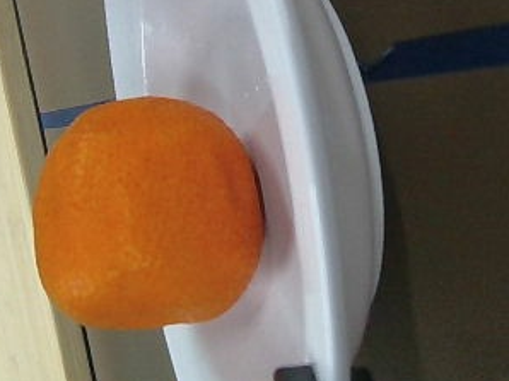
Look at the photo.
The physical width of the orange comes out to 61 millimetres.
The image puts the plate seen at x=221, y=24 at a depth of 235 millimetres.
